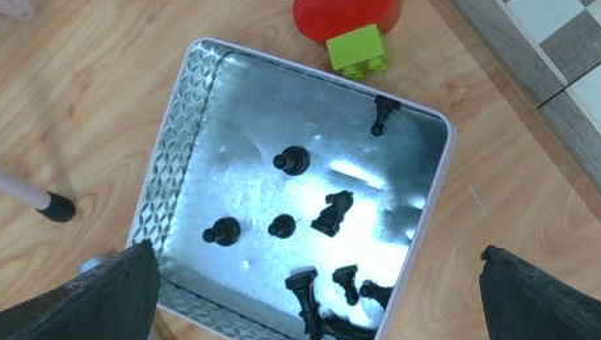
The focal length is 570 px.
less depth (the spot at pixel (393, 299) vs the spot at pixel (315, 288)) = the spot at pixel (393, 299)
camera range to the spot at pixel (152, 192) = 38 cm
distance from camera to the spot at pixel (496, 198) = 34 cm
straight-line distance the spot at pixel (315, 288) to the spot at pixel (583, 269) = 17 cm
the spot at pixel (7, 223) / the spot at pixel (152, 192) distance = 17 cm
